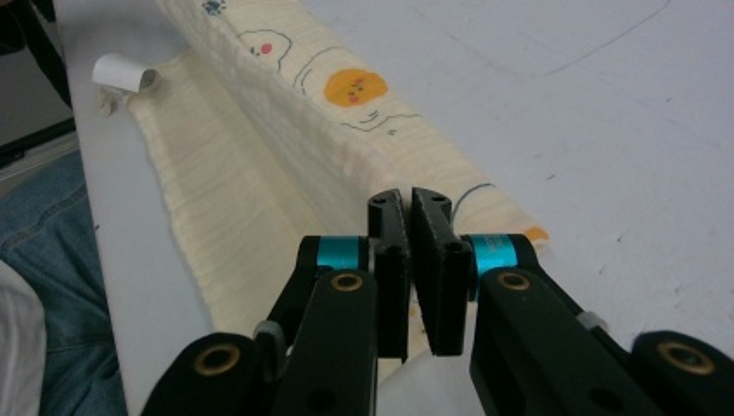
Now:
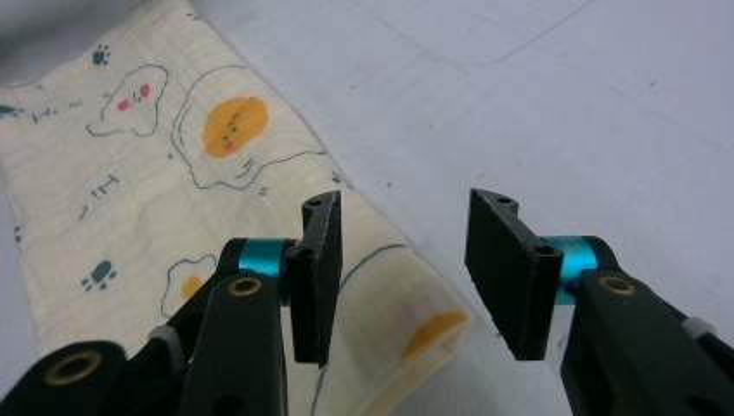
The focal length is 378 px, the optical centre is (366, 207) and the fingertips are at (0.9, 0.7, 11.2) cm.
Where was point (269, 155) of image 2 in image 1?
[395, 110]
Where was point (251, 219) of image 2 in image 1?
[379, 150]
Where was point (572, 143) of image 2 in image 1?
[607, 137]
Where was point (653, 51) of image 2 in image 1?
[670, 75]
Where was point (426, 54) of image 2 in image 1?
[490, 64]
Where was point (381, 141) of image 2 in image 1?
[461, 123]
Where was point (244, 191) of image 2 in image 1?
[370, 132]
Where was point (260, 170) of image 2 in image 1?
[387, 119]
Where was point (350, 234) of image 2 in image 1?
[456, 176]
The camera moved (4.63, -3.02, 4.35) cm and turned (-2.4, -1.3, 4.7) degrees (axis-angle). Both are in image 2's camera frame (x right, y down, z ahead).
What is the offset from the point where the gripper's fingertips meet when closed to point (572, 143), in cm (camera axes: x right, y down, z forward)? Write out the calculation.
Match in image 1: (607, 137)
Lens distortion: small
Without the rotation = (607, 137) rotated by (2.4, 1.3, -4.7) degrees = (614, 99)
Disparity in y = 99 - 143 = -44 px
Pixels from centre = 99 - 207 = -108 px
Depth = (focal length · move down - pixels from centre · move ahead) / disparity = (378 · (-3.02) - (-108) · 4.35) / (-44) = (-1141.56 - (-469.8)) / (-44) = -671.76 / (-44) = 15.3 cm
Right of the camera = (x - centre x) · depth / focal length = (572 - 366) · 15.3 / 378 = 8.3 cm
Down from the camera = (y - centre y) · depth / focal length = (143 - 207) · 15.3 / 378 = -2.6 cm
Offset = (right, down, depth) - fingertips = (8.3, -2.6, 15.3) - (0.9, 0.7, 11.2) = (7.4, -3.3, 4.1) cm
Is that point where the fingertips would close? no
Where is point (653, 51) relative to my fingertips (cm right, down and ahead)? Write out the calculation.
Match in image 1: (670, 75)
Lens distortion: small
Without the rotation = (670, 75) rotated by (2.4, 1.3, -4.7) degrees = (677, 28)
Disparity in x = 677 - 653 = 24 px
Pixels from centre = 677 - 366 = 311 px
Depth = (focal length · move right - pixels from centre · move ahead) / disparity = (378 · 4.63 - 311 · 4.35) / 24 = (1750.14 - 1352.85) / 24 = 397.29 / 24 = 16.6 cm
Right of the camera ≈ 12.7 cm
Down from the camera ≈ -7.0 cm
Offset = (right, down, depth) - fingertips = (12.7, -7.0, 16.6) - (0.9, 0.7, 11.2) = (11.8, -7.7, 5.4) cm
Is that point where the fingertips would close? no
